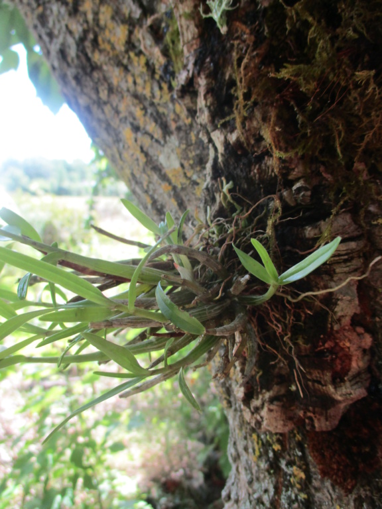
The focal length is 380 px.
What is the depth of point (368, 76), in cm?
22.1
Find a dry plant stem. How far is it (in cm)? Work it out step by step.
Pixel: (192, 254)
Endpoints: (158, 249), (228, 274)
Span in pixels = √((228 − 158)² + (274 − 249)²) = 74 px
Physical span ≈ 5.0 cm
Distance from the camera = focal length × physical span / span in pixels = 380 × 5.0 / 74 = 25.7 cm
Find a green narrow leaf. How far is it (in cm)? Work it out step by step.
Pixel: (93, 402)
Endpoints: (42, 442), (143, 378)
Span in pixels = √((143 − 42)² + (442 − 378)²) = 120 px
Physical span ≈ 7.6 cm
Distance from the camera = focal length × physical span / span in pixels = 380 × 7.6 / 120 = 24.1 cm
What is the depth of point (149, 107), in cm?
36.1
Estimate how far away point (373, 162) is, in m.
0.238
